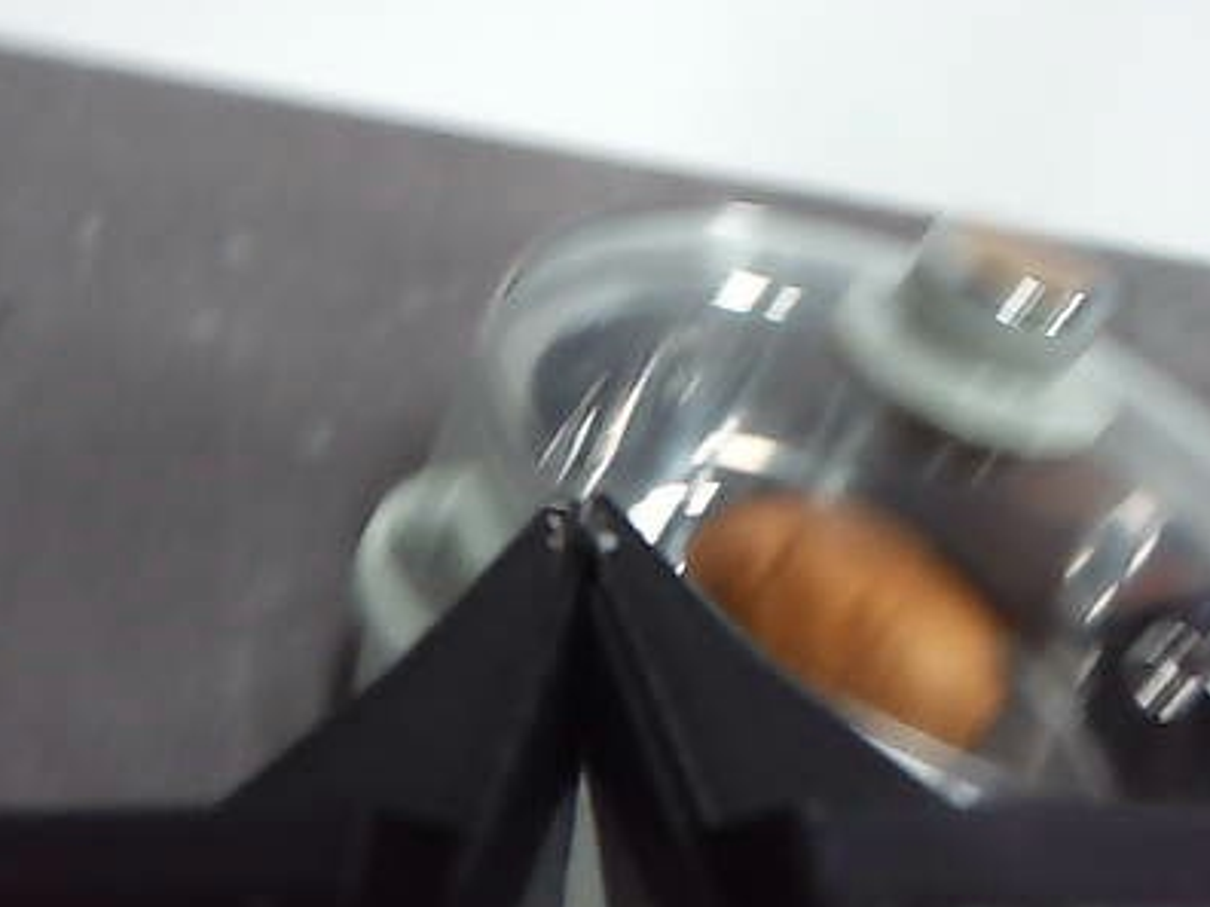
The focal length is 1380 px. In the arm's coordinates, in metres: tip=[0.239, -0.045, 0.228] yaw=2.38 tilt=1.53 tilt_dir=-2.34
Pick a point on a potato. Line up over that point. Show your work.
Potato: at (847, 609)
Spot straight below the gripper: below the picture
Error right in the picture ≈ 0.108 m
Error up in the picture ≈ 0.183 m
Picture right, in the arm's axes = (cos(yaw), sin(yaw)) = (cos(2.38), sin(2.38)) = (-0.724, 0.690)
Picture up, in the arm's axes = (-sin(yaw), cos(yaw)) = (-0.690, -0.724)
Move = error right × picture right + error up × picture up = 0.108 × (-0.724, 0.690) + 0.183 × (-0.690, -0.724) = (-0.204, -0.058) m
Target = tip + move = (0.239, -0.045) + (-0.204, -0.058) = (0.035, -0.103) m
Length of the move = √((-0.204)² + (-0.058)²) = 0.212 m
Lined up to begin with (within 0.02 m)? 0.212 ≥ 0.02, so no
